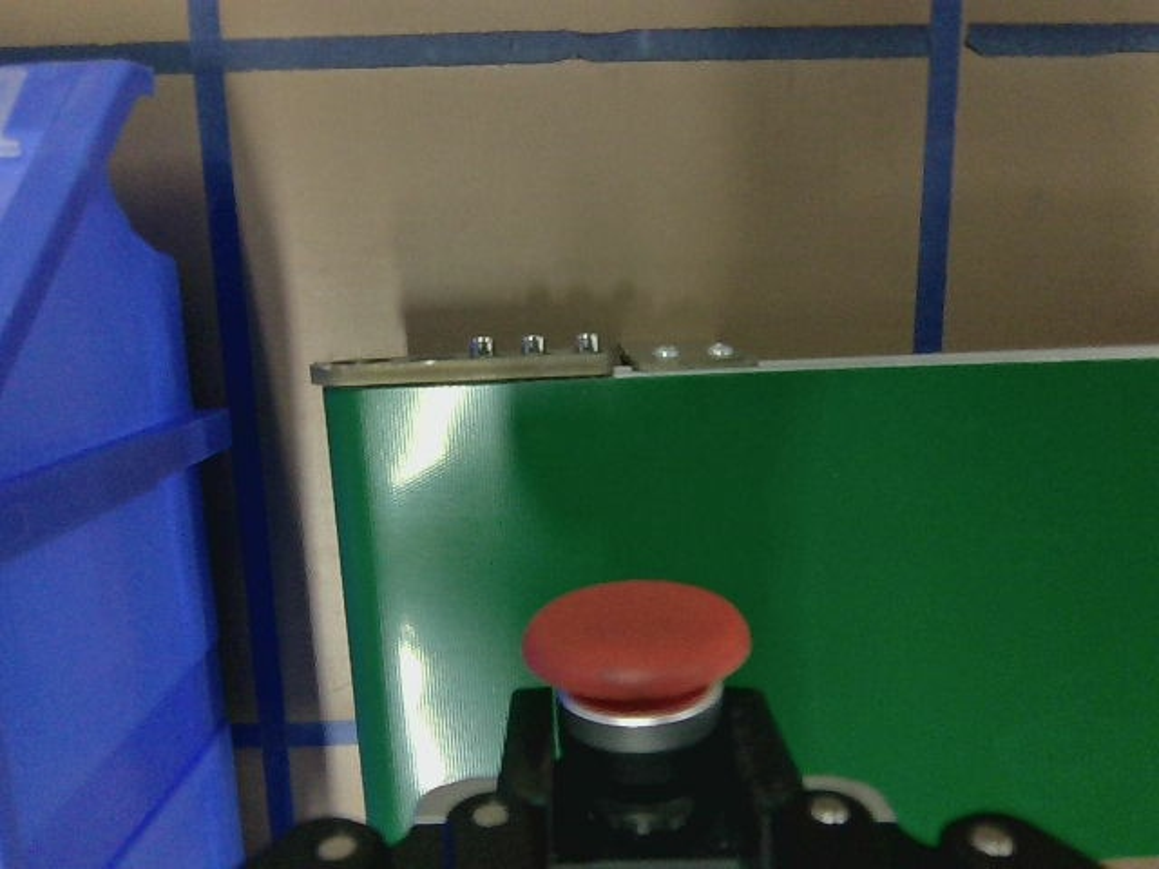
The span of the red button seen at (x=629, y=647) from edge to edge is 0.039 metres.
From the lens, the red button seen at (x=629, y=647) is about 0.142 metres away.
